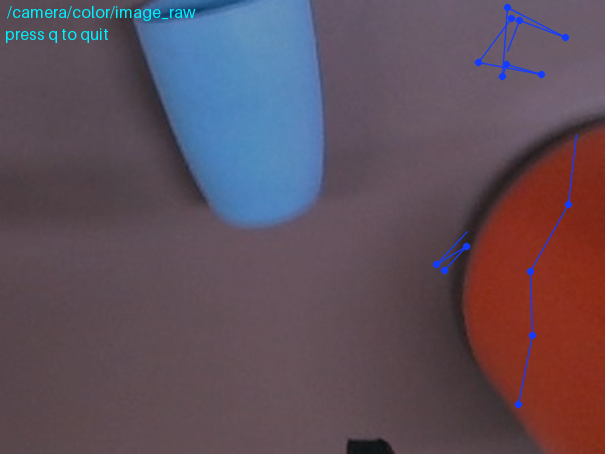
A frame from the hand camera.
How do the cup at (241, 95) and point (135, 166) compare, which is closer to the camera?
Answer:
The cup at (241, 95)
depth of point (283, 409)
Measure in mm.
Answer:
About 470 mm
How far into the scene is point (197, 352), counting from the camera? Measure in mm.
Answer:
About 450 mm
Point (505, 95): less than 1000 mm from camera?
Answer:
Yes
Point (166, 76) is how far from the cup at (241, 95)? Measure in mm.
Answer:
About 36 mm
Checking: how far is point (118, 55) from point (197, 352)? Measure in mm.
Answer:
About 170 mm
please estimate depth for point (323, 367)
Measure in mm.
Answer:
About 463 mm
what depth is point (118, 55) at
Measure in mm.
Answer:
About 381 mm
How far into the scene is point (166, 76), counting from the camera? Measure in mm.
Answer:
About 346 mm
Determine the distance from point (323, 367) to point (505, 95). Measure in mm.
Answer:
About 174 mm
